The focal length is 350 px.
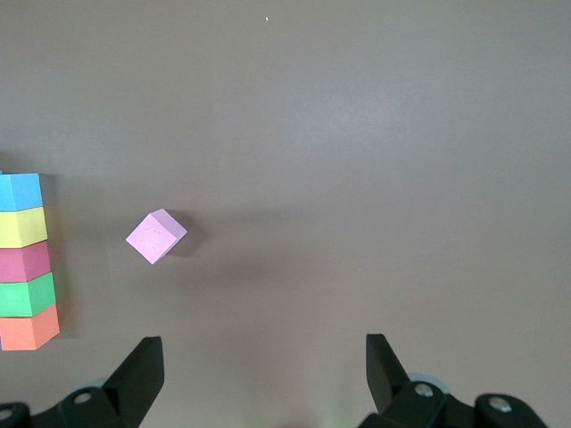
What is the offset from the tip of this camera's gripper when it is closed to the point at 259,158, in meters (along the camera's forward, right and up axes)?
(0.430, -0.038, 0.158)

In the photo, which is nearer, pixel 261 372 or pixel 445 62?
pixel 445 62

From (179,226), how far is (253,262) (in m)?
0.146

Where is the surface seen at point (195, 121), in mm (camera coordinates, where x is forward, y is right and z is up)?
(587, -156, 160)

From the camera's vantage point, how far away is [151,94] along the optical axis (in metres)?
0.581

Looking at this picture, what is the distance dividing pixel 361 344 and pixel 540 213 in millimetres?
393

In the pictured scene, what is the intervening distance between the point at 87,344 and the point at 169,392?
18.2cm

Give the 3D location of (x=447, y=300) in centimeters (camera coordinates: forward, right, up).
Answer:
(62.8, 29.2, -15.5)

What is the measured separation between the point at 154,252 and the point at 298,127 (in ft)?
1.036

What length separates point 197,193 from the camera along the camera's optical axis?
606 millimetres

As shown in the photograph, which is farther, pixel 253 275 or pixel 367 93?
pixel 253 275

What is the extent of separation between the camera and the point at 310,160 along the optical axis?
59.3 centimetres

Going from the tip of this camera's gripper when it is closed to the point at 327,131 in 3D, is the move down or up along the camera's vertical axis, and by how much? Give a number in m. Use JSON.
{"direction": "up", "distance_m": 0.202}

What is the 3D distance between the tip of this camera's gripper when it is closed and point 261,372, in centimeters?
55.3

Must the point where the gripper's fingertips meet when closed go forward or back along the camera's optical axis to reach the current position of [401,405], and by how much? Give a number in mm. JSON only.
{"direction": "back", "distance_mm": 64}

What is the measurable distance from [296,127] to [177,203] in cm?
24.6

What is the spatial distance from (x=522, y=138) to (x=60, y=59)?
790 mm

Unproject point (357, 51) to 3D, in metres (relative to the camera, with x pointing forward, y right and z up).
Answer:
(0.562, 0.114, 0.269)

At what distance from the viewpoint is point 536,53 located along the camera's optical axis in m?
0.556

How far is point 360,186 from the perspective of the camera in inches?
23.55

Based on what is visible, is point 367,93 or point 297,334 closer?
point 367,93

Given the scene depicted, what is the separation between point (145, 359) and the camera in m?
0.131

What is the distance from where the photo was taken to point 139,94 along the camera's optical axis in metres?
0.581

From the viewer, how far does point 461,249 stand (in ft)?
2.007

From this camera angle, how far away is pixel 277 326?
2.113 ft
